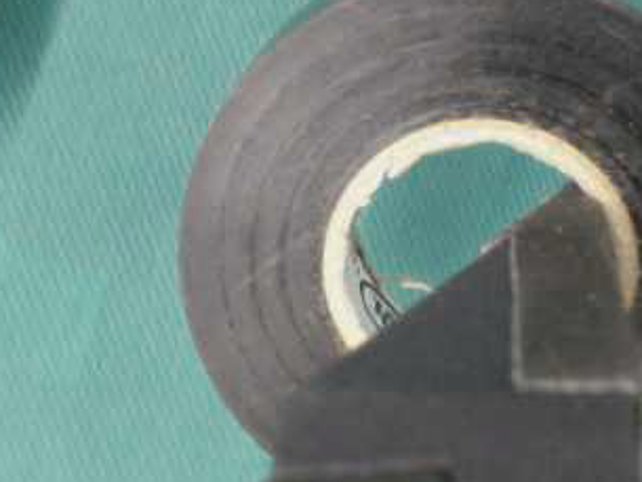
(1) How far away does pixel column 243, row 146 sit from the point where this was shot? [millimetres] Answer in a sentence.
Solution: The camera sees pixel column 243, row 146 at a depth of 156 mm.
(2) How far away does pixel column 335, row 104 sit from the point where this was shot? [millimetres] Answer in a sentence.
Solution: The camera sees pixel column 335, row 104 at a depth of 154 mm.
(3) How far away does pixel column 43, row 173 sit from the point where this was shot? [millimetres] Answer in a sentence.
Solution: The camera sees pixel column 43, row 173 at a depth of 215 mm.
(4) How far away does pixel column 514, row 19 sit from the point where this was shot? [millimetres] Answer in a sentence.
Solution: The camera sees pixel column 514, row 19 at a depth of 150 mm.
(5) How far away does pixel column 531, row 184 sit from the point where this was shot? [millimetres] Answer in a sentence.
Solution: The camera sees pixel column 531, row 184 at a depth of 228 mm.
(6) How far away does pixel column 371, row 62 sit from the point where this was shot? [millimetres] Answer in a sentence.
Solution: The camera sees pixel column 371, row 62 at a depth of 153 mm.
